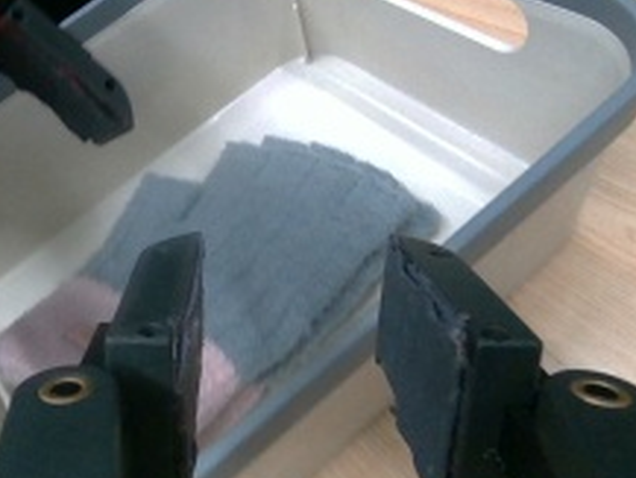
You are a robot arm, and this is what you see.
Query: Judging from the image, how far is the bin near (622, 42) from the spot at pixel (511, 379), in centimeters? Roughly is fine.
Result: approximately 17 cm
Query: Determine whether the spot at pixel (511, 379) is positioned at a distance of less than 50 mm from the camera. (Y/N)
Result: N
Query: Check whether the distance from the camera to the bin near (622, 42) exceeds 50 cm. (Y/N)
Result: N
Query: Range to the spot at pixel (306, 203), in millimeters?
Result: approximately 264 mm
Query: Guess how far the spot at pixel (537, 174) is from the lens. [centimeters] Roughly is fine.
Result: approximately 18 cm
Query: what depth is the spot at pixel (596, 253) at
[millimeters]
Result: approximately 262 mm
